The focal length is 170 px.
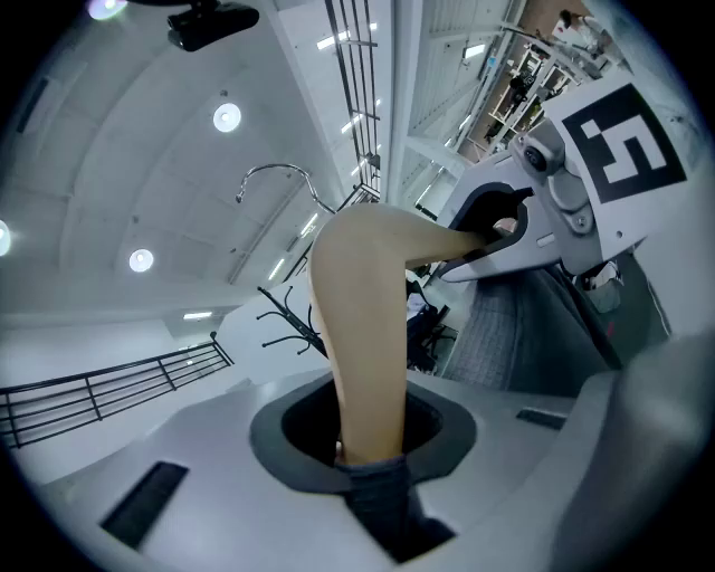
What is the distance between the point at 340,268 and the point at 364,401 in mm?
61

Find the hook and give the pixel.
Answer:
(282, 165)

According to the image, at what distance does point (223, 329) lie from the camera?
331.8 cm

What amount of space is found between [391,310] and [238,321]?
423.2 centimetres

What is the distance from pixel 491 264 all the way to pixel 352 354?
0.12 metres

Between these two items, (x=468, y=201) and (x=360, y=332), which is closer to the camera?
(x=360, y=332)

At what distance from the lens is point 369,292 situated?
0.08 metres

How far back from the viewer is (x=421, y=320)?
94.20 inches

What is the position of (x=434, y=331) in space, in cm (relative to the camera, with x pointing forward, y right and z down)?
(259.7, 125.7, 74.5)

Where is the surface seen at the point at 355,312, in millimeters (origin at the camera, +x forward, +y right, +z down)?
(75, -1, 12)

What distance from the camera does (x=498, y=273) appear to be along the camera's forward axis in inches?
4.50

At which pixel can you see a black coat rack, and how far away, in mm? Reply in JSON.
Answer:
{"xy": [293, 318], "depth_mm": 865}

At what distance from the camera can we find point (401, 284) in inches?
3.41

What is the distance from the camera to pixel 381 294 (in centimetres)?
8.2

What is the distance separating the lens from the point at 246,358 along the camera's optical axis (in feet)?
10.32

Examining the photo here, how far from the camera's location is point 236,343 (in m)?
3.21

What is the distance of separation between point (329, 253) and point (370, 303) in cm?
3.1
